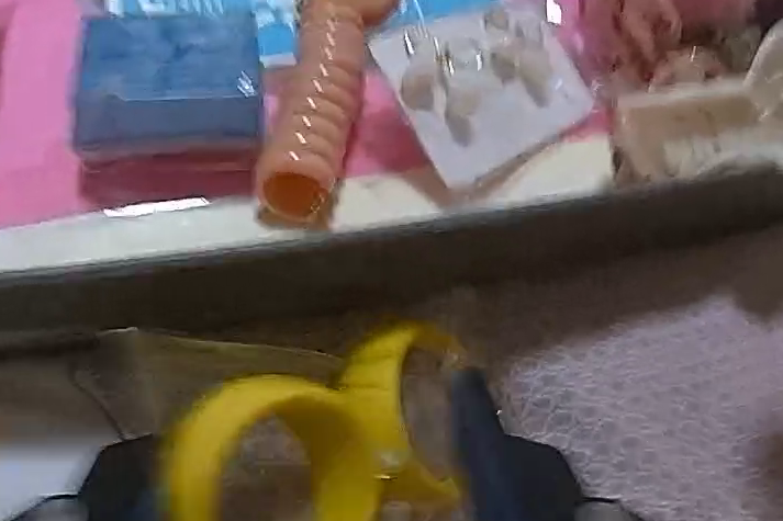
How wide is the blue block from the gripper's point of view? 4.1 cm
